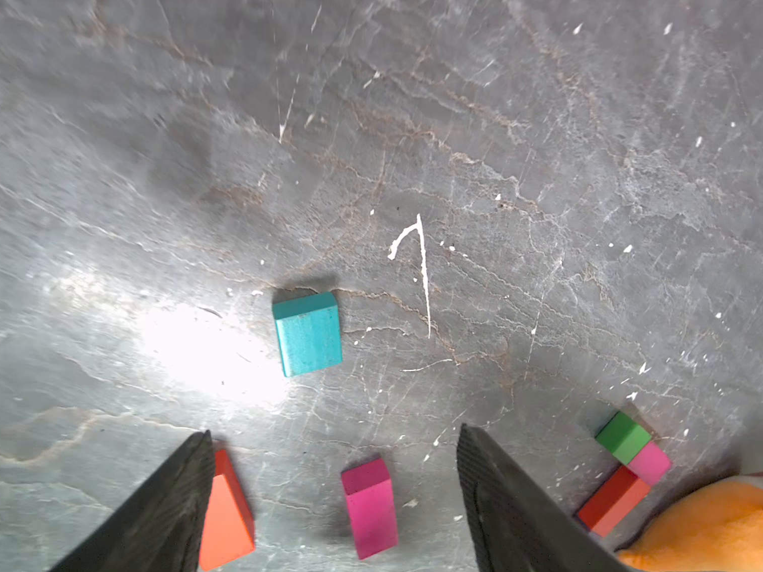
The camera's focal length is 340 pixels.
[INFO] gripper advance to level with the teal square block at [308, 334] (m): 0.062
